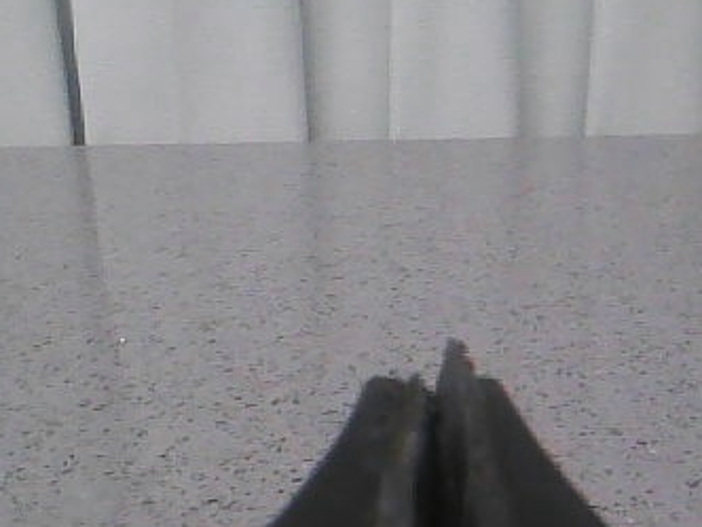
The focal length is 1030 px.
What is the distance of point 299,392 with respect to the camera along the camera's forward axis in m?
0.362

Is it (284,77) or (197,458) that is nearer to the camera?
(197,458)

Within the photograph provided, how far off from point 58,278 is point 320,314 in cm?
13.1

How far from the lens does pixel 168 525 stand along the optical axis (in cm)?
29.4

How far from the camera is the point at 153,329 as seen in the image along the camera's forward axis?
42.0 cm

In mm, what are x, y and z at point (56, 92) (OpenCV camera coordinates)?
(-194, -114, 704)

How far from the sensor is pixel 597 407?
1.115 ft

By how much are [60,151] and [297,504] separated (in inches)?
25.88

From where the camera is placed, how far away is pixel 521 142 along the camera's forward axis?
2.240 feet

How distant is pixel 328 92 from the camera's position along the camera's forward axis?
703 mm

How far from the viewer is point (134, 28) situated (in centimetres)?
68.1

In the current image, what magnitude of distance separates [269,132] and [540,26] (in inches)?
7.69

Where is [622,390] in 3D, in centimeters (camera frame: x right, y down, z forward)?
(9.2, 4.3, 34.9)

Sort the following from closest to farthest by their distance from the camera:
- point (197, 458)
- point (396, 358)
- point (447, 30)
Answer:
1. point (197, 458)
2. point (396, 358)
3. point (447, 30)

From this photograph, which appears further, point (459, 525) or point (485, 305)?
point (485, 305)

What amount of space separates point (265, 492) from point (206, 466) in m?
0.024

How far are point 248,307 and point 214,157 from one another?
26.3cm

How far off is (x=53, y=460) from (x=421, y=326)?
145mm

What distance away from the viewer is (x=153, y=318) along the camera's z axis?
43.2 centimetres

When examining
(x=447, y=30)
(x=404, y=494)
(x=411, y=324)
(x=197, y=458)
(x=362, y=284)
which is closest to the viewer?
(x=404, y=494)

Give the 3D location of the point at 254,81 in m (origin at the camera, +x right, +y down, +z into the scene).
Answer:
(-0.063, -0.120, 0.689)

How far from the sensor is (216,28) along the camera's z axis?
67.8 centimetres

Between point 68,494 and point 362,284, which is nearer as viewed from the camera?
point 68,494
